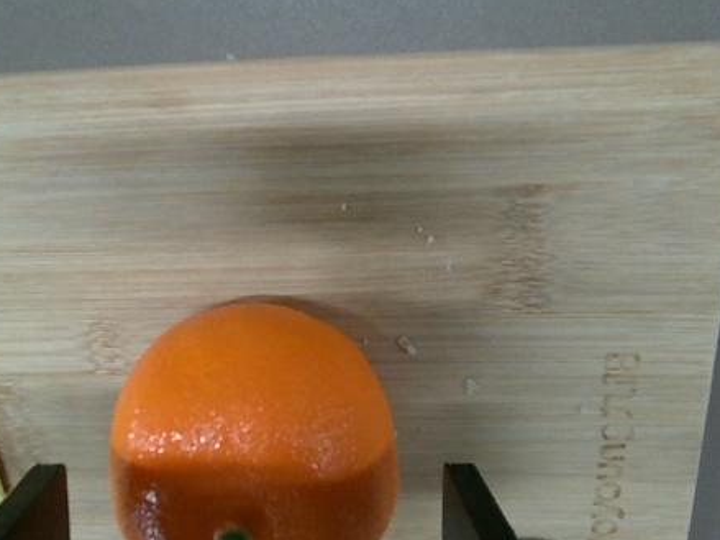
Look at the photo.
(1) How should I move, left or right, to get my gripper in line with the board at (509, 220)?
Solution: right
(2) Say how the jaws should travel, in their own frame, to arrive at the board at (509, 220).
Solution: 6.8 cm to the right, then 6.6 cm up, then 1.5 cm forward
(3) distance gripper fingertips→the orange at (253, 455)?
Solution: 2.6 cm
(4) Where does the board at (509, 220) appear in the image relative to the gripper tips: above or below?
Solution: above
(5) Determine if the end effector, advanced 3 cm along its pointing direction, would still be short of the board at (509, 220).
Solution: nope
